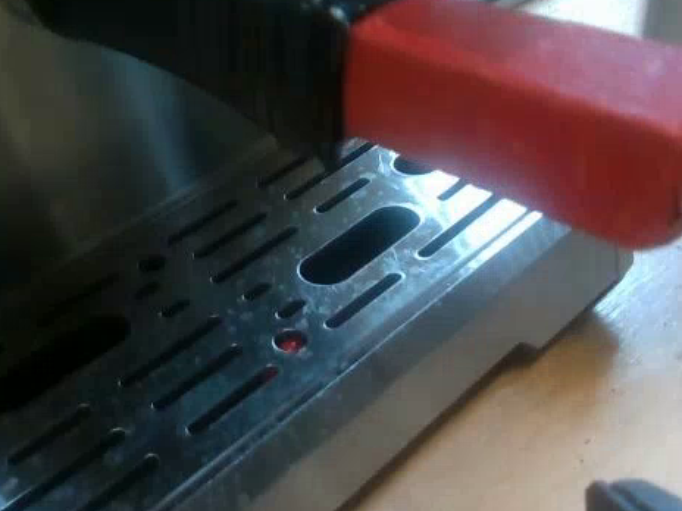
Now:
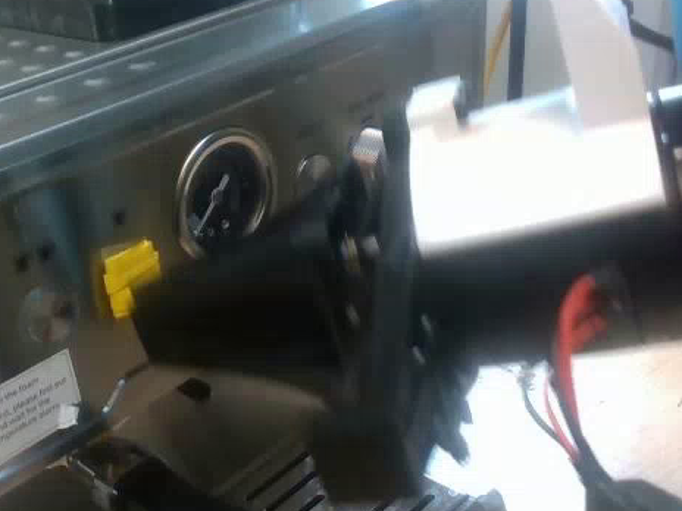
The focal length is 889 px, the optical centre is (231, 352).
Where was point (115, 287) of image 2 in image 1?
out of view
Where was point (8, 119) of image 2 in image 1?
out of view
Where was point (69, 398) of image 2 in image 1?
out of view
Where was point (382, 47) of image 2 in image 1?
out of view
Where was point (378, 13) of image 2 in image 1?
out of view
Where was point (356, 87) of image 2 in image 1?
out of view
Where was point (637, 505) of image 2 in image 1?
on the gripper
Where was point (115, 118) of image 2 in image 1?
out of view
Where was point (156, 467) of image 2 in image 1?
out of view
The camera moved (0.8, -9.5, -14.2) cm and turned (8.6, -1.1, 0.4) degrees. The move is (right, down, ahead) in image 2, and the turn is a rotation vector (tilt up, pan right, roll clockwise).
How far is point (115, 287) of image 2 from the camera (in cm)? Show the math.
In image 1: out of view, so can't triangulate
Depth by eye: about 26.3 cm
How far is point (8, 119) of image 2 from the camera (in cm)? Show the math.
In image 1: out of view, so can't triangulate
Depth by eye: about 24.5 cm
